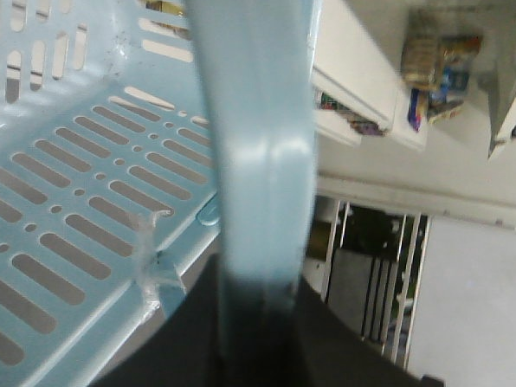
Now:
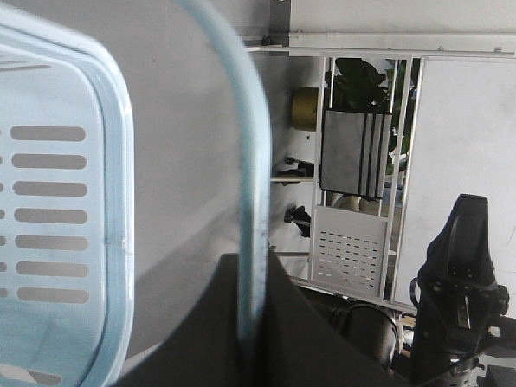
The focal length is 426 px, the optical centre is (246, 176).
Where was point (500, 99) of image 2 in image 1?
[502, 268]
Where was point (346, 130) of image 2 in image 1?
[354, 270]
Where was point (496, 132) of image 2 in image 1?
[498, 299]
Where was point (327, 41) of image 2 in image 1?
[342, 187]
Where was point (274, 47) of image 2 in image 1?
hidden
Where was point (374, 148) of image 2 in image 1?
[380, 292]
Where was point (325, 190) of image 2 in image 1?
hidden
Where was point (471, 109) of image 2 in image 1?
[474, 272]
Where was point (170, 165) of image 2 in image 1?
hidden
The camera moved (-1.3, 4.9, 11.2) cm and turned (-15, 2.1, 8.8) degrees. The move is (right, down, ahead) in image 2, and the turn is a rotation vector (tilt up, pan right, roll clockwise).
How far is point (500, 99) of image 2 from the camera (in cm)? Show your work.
Match in image 1: (502, 268)
Lens distortion: small
With the camera's turn undone = (502, 268) rotated by (15, -2.1, -8.8) degrees = (481, 117)
Disparity in x = 481 - 500 = -19 px
Pixels from centre = 481 - 246 = 235 px
Depth = (focal length * move right - pixels from centre * move ahead) / disparity = (426 * (-1.3) - 235 * 11.2) / (-19) = (-553.8 - 2632) / (-19) = -3185.8 / (-19) = 167.7 cm
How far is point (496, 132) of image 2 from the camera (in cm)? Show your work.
Match in image 1: (498, 299)
Lens distortion: small
With the camera's turn undone = (498, 299) rotated by (15, -2.1, -8.8) degrees = (477, 147)
Disparity in x = 477 - 496 = -19 px
Pixels from centre = 477 - 246 = 231 px
Depth = (focal length * move right - pixels from centre * move ahead) / disparity = (426 * (-1.3) - 231 * 11.2) / (-19) = (-553.8 - 2587.2) / (-19) = -3141 / (-19) = 165.3 cm
